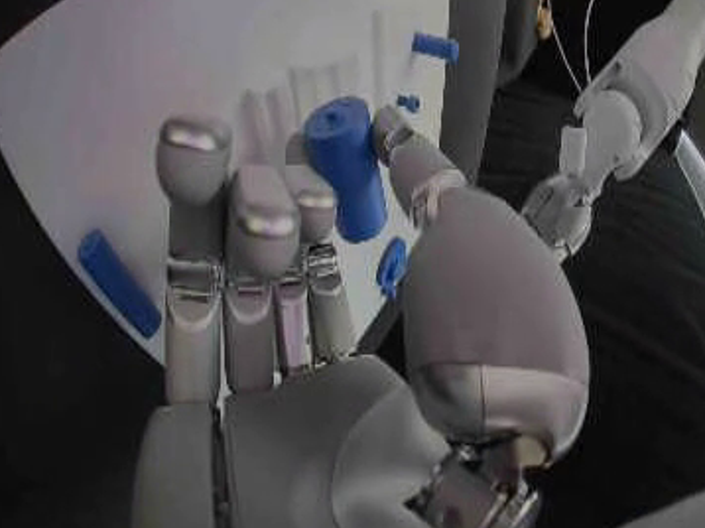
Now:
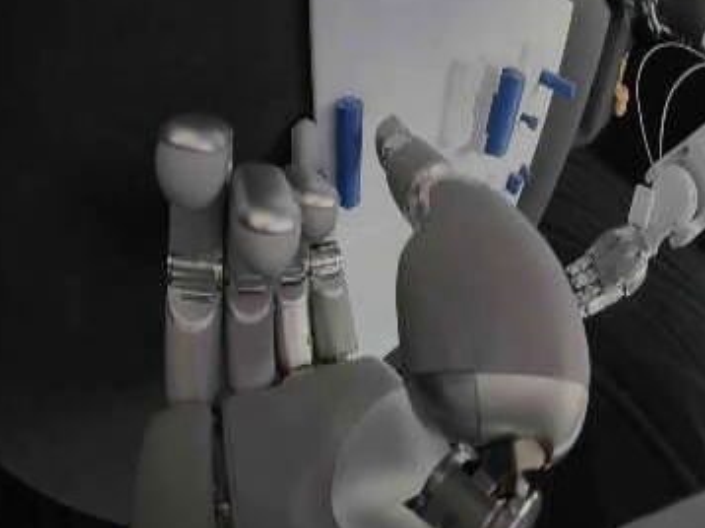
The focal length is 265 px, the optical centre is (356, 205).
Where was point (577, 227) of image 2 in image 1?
[520, 160]
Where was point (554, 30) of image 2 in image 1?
out of view
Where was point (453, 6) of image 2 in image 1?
[216, 26]
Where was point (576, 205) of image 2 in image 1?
[516, 138]
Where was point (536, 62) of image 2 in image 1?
[406, 25]
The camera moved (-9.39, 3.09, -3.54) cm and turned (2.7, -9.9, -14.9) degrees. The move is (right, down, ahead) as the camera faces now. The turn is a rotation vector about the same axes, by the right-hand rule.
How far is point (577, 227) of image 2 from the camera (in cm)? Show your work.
Same point in image 1: (520, 160)
Lens distortion: too large to triangulate
Estimated depth ≈ 147.6 cm
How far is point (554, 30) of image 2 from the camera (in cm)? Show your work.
Same point in image 1: out of view, so can't triangulate
Estimated depth ≈ 24.9 cm
